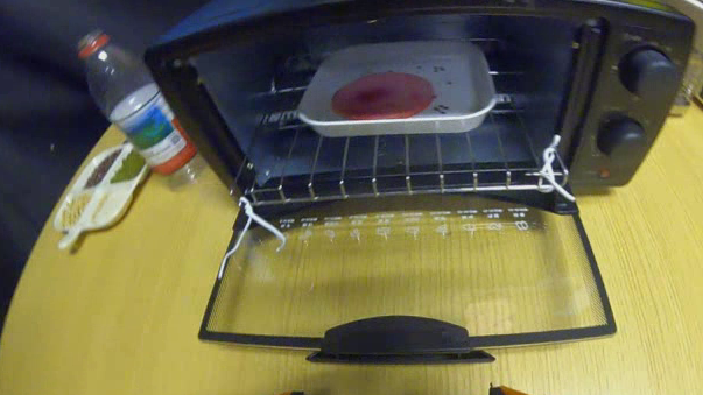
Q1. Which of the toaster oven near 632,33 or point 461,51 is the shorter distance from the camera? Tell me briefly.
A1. It looks like the toaster oven near 632,33 is nearer.

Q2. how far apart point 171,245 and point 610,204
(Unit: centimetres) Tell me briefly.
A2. They're about 40.8 cm apart.

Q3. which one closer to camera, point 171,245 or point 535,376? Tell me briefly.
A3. Point 535,376.

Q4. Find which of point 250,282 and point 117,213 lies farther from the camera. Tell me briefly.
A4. It would be point 117,213.

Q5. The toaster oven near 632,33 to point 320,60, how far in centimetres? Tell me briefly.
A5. approx 31.4 cm

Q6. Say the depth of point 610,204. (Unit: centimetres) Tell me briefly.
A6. Its depth is about 27.9 cm.

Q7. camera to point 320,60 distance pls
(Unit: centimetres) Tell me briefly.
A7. Roughly 39.7 cm.

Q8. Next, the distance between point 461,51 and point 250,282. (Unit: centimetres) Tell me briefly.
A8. It's about 31.8 cm.

